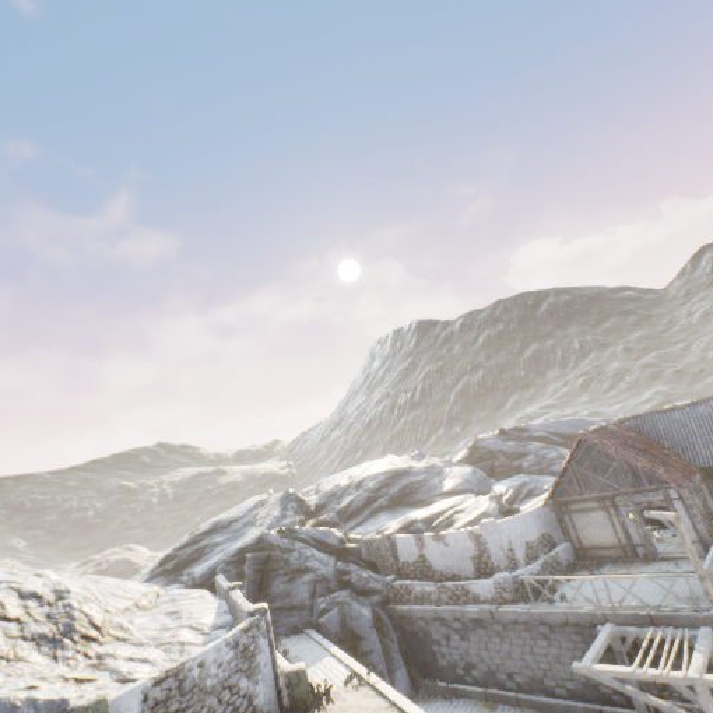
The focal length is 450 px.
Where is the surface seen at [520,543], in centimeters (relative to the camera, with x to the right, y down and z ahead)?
(767, 885, 2282)

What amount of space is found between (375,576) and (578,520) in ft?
35.7

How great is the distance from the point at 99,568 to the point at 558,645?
8234cm

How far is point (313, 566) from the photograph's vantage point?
81.0 feet

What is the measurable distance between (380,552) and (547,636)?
950 centimetres

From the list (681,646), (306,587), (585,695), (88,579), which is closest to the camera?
(681,646)

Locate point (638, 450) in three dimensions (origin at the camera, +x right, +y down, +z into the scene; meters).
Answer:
(13.69, 4.57, 23.71)

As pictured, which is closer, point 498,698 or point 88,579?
point 498,698

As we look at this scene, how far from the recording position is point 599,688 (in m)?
17.8

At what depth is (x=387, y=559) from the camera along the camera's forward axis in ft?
83.9

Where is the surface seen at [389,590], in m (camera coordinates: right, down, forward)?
(1.53, 12.11, 24.42)

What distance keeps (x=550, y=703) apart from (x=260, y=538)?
602 inches

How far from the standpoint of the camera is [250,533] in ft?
99.6

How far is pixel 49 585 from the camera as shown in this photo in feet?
66.4

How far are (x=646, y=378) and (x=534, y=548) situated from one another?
70.7 m

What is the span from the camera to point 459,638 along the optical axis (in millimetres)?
21577

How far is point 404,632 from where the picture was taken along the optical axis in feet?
77.0

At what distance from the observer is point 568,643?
61.4ft

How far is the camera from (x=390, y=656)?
22.3 m

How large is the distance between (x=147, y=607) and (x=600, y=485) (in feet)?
78.1

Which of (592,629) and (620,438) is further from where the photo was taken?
(620,438)

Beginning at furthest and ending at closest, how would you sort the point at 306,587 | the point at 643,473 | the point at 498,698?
1. the point at 306,587
2. the point at 643,473
3. the point at 498,698

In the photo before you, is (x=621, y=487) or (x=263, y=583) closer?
(x=621, y=487)
